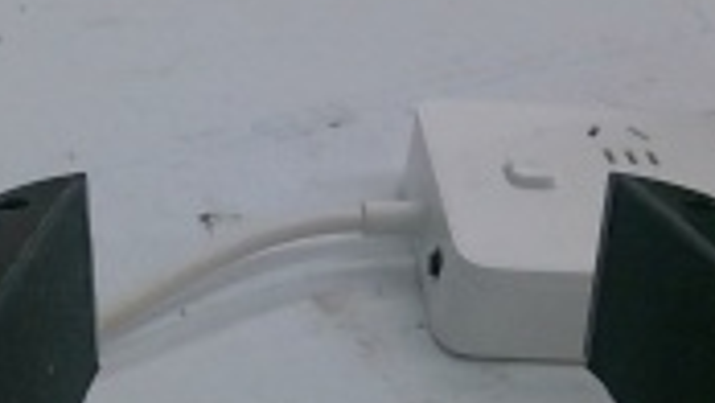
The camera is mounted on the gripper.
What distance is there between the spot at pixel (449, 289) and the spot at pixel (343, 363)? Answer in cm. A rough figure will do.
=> approx. 3 cm
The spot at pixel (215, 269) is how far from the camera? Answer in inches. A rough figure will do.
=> approx. 9 in
